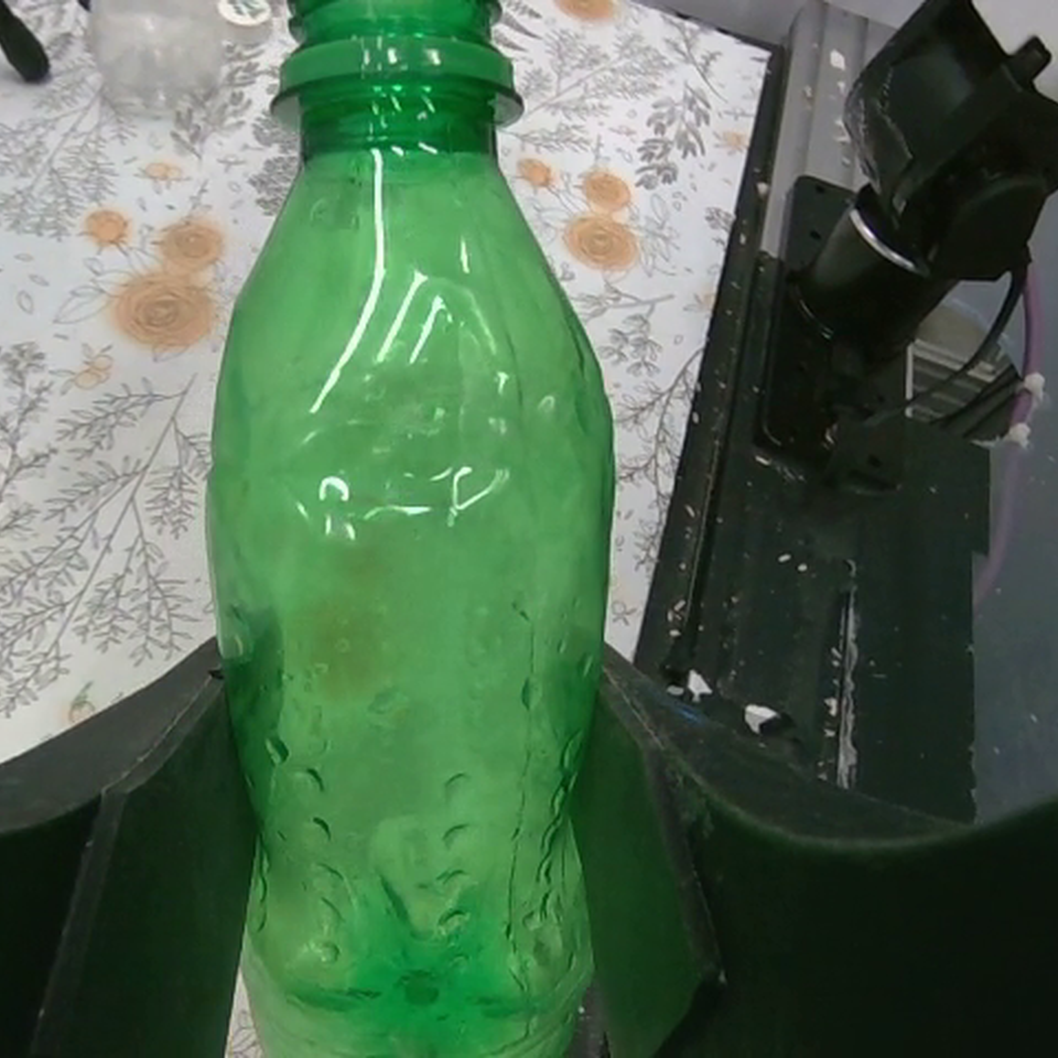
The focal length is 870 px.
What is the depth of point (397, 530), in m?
0.096
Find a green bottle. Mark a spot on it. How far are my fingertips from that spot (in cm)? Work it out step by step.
Where the fingertips would meet: at (419, 642), depth ≈ 14.9 cm
Green bottle: at (413, 472), depth ≈ 9.6 cm
Ahead = object depth - fingertip depth = 9.6 - 14.9 = -5.3 cm
Right of the fingertips ≈ 0.0 cm
Down from the fingertips ≈ -2.5 cm
Total distance = √(ahead² + right² + down²) = √((-5.3)² + 0.0² + (-2.5)²) = 5.9 cm
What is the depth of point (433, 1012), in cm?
11.1
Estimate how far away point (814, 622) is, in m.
0.359
